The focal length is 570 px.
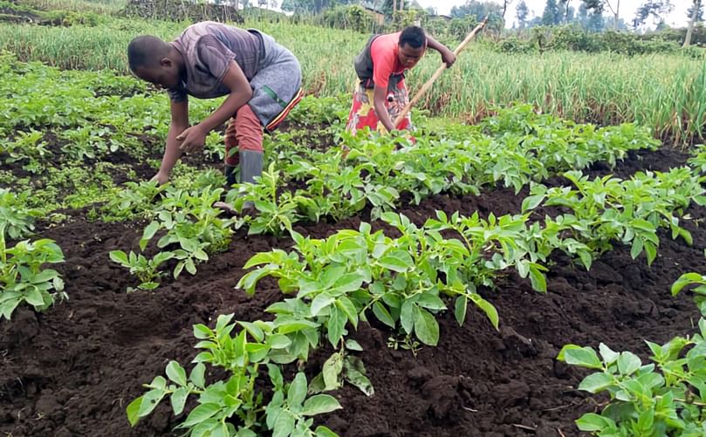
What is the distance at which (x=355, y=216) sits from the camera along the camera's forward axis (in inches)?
128

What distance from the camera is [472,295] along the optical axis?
1939 millimetres

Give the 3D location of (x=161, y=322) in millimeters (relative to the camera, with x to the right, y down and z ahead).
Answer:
(-775, 419, 2297)

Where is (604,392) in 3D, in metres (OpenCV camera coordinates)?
(0.82, 0.57, 1.86)

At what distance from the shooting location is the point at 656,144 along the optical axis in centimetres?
495

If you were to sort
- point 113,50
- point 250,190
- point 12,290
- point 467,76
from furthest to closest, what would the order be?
point 113,50 → point 467,76 → point 250,190 → point 12,290

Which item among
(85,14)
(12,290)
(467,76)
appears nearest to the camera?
(12,290)

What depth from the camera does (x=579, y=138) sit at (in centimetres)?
445

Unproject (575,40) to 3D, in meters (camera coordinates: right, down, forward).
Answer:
(7.08, -5.66, 18.09)

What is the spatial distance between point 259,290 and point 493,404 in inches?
40.1

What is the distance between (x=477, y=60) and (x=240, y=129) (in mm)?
6631

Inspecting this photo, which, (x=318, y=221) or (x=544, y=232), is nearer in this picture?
(x=544, y=232)

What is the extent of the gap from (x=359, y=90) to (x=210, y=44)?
6.28ft

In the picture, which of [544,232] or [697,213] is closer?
[544,232]

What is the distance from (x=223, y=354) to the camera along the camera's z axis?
5.27 ft

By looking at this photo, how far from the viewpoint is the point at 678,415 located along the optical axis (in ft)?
5.12

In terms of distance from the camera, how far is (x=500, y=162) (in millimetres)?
3559

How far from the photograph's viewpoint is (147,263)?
2631 mm

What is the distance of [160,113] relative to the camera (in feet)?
17.0

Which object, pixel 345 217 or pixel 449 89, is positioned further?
pixel 449 89

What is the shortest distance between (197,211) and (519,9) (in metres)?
71.5

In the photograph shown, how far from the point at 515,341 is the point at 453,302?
0.88ft

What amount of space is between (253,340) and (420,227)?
1.49 m
